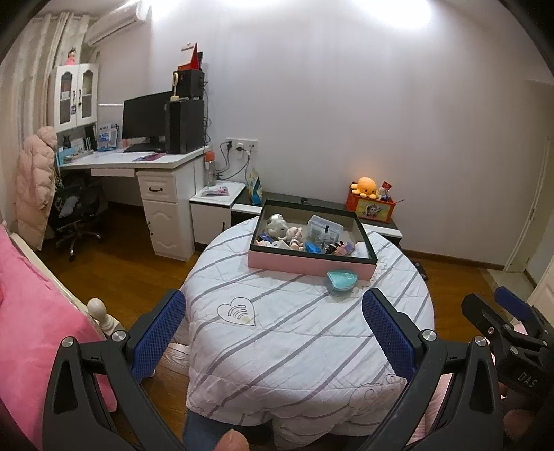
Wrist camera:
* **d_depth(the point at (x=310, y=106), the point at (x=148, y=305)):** 0.22 meters
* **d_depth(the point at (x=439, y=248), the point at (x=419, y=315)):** 1.31 meters
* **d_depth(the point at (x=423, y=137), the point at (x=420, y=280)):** 0.79 meters
